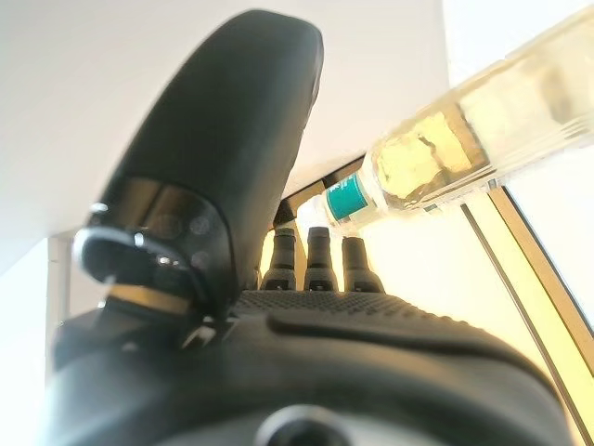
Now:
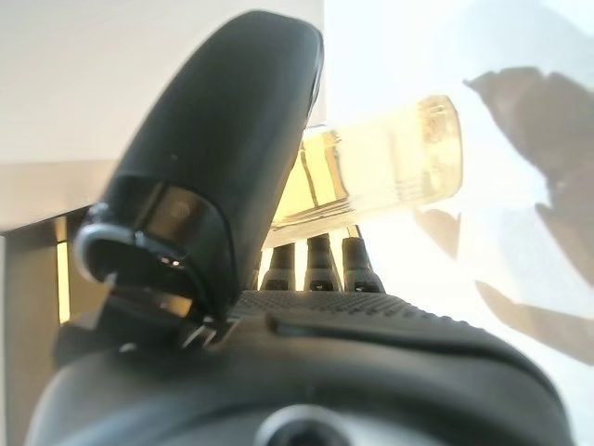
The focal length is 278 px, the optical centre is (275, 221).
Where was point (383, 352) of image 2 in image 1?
on the gripper
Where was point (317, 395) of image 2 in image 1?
on the gripper
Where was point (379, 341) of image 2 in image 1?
on the gripper
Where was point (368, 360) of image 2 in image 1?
on the gripper
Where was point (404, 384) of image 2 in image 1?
on the gripper
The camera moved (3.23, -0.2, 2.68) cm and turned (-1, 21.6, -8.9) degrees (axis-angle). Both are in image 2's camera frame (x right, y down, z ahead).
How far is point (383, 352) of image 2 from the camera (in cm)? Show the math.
Match in image 1: it moves with the camera, so can't triangulate
Depth by eye ~ 5.3 cm
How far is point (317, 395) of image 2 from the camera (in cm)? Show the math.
Match in image 1: it moves with the camera, so can't triangulate
Depth by eye ~ 4.6 cm
